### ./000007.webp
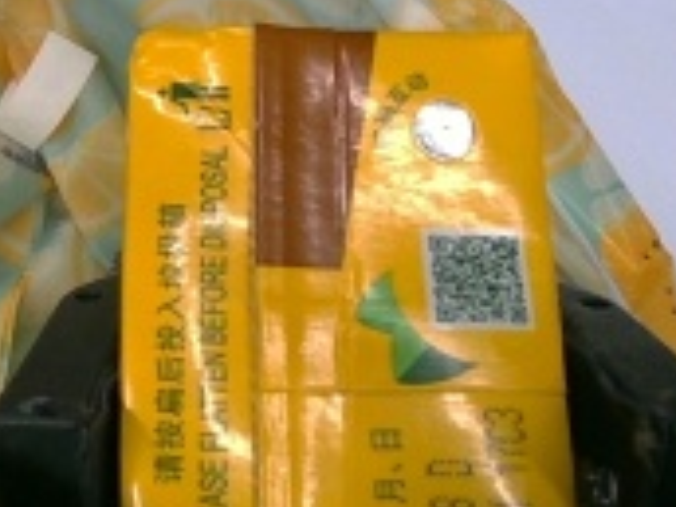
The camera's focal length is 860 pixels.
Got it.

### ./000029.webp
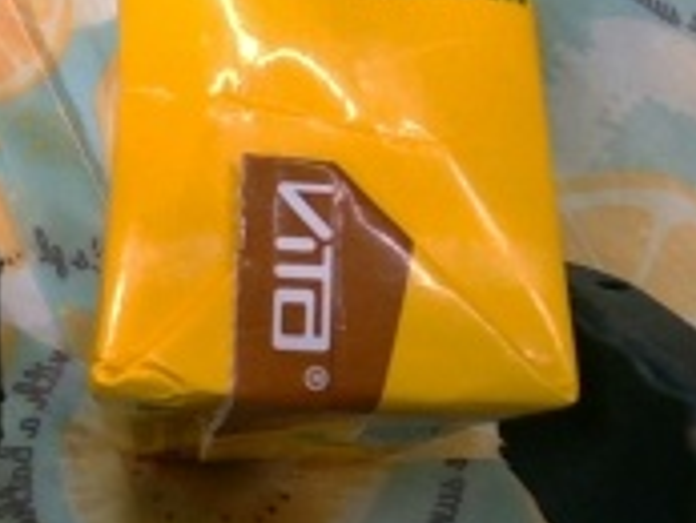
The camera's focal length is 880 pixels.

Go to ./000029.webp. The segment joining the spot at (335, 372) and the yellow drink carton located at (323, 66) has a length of 27 mm.
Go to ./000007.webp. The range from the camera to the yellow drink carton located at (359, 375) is 80 mm.
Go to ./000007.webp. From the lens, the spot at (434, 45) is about 91 mm away.
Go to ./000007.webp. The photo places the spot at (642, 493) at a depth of 73 mm.
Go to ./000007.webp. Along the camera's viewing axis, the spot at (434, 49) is 91 mm out.
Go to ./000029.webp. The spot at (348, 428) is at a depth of 86 mm.
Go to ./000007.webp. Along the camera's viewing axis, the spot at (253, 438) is 77 mm out.
